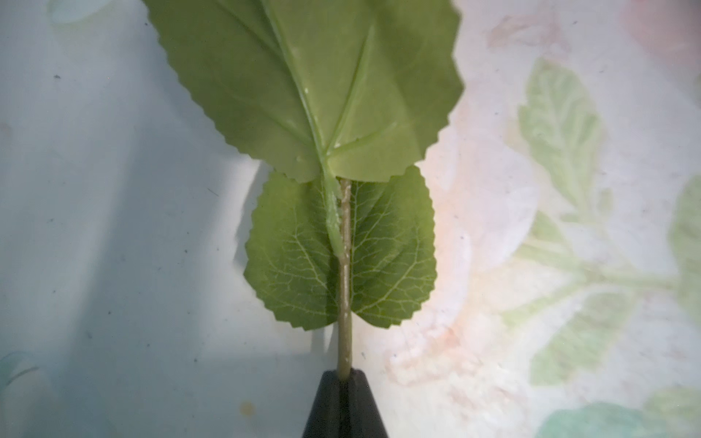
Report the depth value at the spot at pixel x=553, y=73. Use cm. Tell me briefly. The estimated depth of the spot at pixel x=553, y=73 from the camera is 9.6 cm.
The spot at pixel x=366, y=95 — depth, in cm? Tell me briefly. The distance from the camera to the spot at pixel x=366, y=95 is 7.2 cm.
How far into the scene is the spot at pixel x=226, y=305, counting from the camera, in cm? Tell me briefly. The camera is separated from the spot at pixel x=226, y=305 by 10.4 cm.
